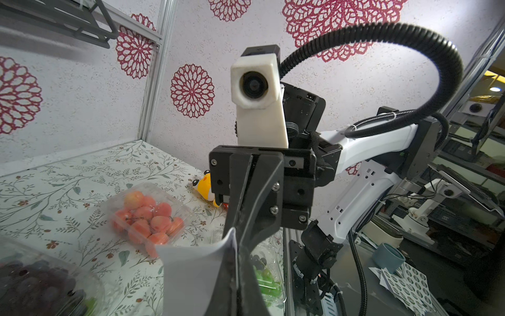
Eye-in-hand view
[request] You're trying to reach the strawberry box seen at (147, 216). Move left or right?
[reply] left
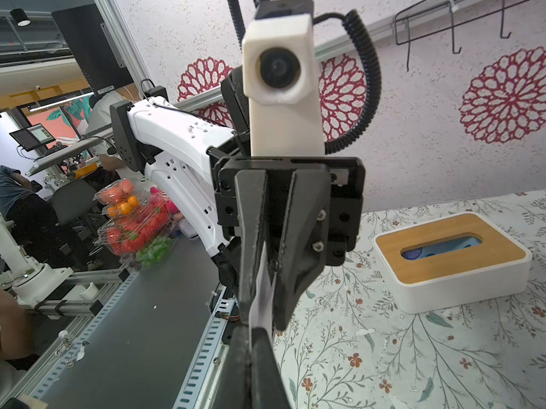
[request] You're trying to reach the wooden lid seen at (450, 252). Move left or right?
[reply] right
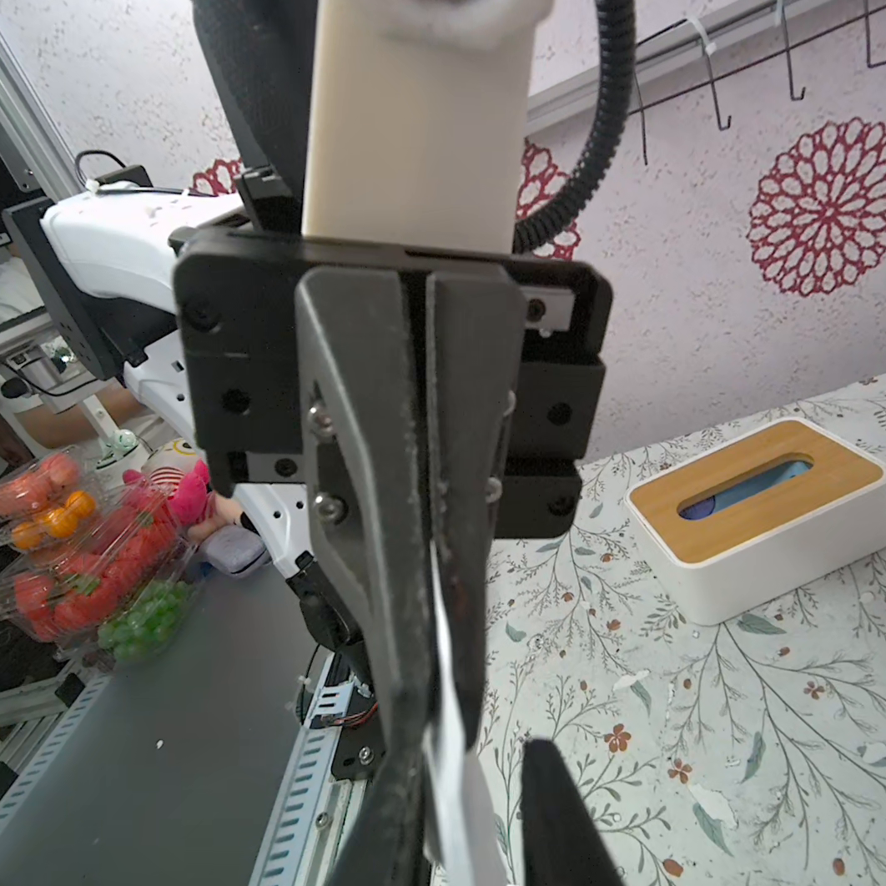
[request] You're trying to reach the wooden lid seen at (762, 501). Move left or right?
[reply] right
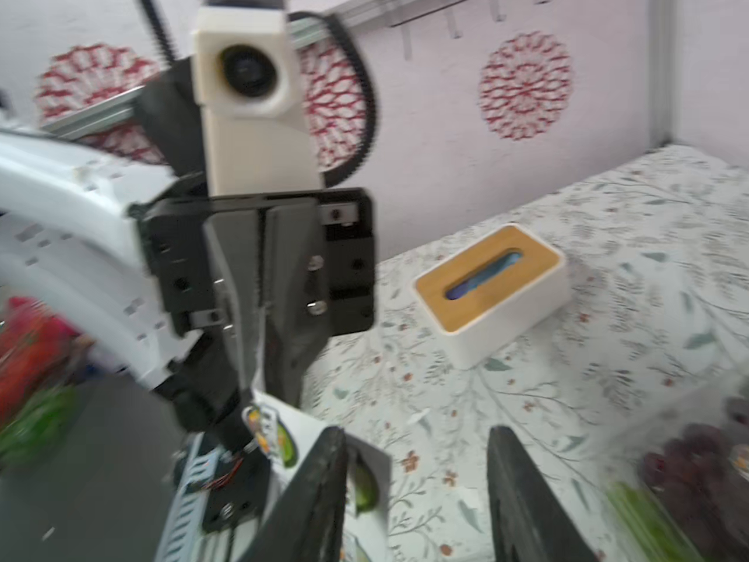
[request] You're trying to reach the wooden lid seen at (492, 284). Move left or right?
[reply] right
